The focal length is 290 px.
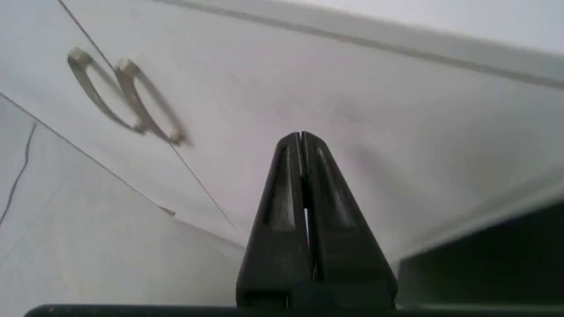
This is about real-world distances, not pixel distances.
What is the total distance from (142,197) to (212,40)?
1000 mm

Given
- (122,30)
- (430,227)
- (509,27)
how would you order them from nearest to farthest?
(509,27) < (122,30) < (430,227)

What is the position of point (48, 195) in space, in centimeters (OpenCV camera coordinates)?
(-85.1, 14.3, 105.2)

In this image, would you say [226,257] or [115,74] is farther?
[226,257]

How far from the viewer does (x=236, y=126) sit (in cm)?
23.7

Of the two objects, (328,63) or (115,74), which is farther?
(115,74)

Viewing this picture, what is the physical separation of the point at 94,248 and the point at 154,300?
0.926 ft

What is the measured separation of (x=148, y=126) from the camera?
29.1cm

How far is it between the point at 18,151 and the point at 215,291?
0.969 m

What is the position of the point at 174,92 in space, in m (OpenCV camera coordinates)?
(-0.083, -0.050, 0.225)

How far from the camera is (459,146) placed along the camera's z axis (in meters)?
0.164

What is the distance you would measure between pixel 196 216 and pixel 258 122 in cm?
60.3

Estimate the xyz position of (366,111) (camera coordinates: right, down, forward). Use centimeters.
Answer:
(4.9, -2.6, 16.6)

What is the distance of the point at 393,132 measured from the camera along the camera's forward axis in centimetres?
17.4

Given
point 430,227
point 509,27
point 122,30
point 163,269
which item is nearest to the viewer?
point 509,27

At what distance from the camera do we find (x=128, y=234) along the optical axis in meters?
0.978

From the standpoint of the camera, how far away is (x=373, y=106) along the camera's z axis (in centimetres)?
16.1

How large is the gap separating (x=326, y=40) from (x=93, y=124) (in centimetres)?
35.3

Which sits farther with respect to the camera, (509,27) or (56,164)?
(56,164)

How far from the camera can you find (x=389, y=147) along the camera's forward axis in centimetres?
18.9

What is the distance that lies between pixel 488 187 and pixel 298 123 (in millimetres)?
131

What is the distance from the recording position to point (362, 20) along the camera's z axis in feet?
0.399

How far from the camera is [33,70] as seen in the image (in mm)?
281
